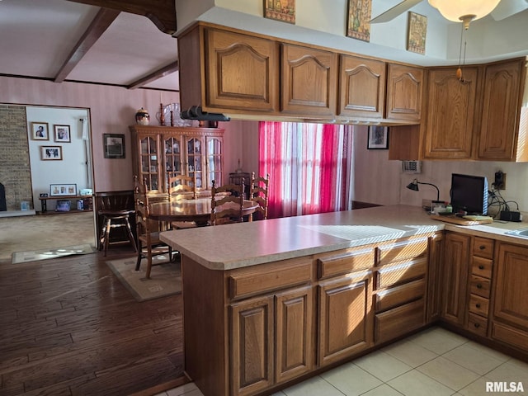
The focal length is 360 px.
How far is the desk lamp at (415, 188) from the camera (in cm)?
328.6
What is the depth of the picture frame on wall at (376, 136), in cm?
367.4
